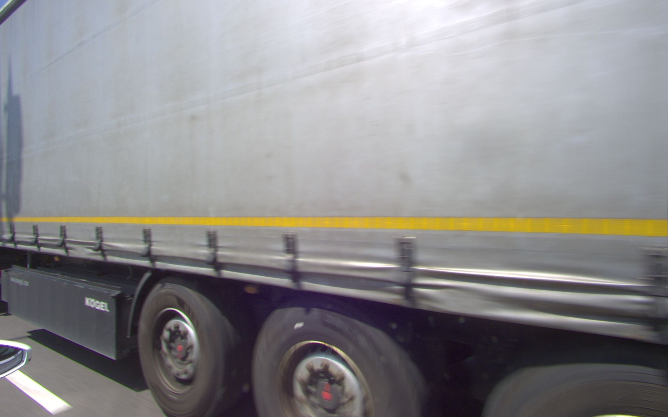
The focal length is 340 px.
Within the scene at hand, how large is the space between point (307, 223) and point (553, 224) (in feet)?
3.46

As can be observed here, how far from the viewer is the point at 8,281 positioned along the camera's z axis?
5.14 metres

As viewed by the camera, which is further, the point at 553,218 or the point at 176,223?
the point at 176,223

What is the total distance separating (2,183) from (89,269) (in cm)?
152

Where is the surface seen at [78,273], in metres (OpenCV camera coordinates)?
(-3.04, 0.67, 4.07)

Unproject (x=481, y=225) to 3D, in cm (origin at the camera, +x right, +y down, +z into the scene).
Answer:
(59, 4, 137)

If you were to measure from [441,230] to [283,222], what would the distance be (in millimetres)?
830

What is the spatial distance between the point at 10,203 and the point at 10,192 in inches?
5.2

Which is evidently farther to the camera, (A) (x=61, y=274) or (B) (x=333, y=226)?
(A) (x=61, y=274)

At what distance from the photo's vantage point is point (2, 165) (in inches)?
170

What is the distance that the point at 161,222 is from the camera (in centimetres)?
240

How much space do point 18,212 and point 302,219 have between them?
4115mm

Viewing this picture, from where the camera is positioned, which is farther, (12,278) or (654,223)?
(12,278)

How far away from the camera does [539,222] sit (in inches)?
50.3

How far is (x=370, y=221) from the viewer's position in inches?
59.9

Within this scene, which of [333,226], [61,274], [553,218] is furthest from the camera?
[61,274]

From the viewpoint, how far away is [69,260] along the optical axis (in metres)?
4.61

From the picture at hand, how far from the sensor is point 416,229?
143 cm

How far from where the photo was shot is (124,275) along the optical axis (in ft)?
12.4

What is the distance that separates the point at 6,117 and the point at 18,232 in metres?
1.40

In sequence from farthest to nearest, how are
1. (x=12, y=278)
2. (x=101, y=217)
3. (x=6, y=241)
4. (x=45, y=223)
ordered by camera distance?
(x=12, y=278), (x=6, y=241), (x=45, y=223), (x=101, y=217)

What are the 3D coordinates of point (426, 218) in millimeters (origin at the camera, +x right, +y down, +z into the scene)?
(379, 12, 1404)

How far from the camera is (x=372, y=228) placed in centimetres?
151
